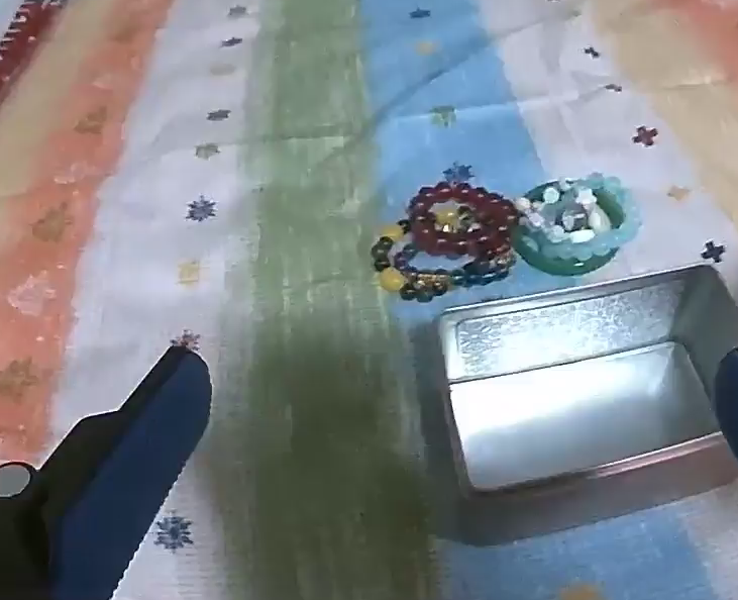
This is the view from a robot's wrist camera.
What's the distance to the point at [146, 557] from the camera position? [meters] 0.284
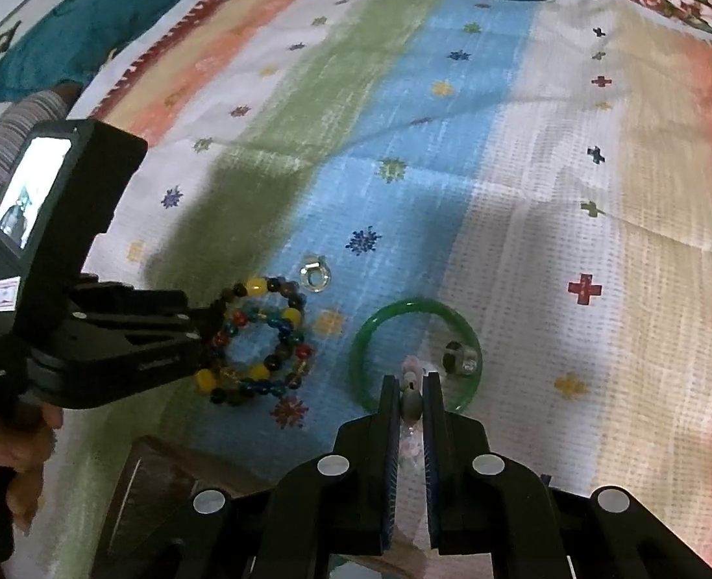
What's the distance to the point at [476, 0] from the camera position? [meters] 0.385
